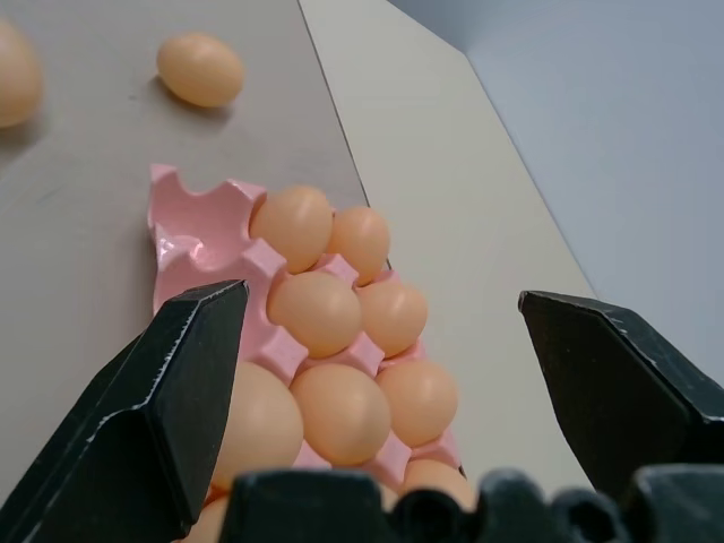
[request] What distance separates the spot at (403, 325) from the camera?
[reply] The depth of the spot at (403, 325) is 22.4cm.
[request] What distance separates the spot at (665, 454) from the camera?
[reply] The depth of the spot at (665, 454) is 6.1cm.
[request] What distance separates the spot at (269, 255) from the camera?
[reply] The depth of the spot at (269, 255) is 20.0cm.
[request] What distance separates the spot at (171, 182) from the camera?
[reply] The depth of the spot at (171, 182) is 19.5cm.
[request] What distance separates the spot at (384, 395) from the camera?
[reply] The depth of the spot at (384, 395) is 18.3cm.
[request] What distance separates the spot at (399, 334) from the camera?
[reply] The depth of the spot at (399, 334) is 22.3cm.
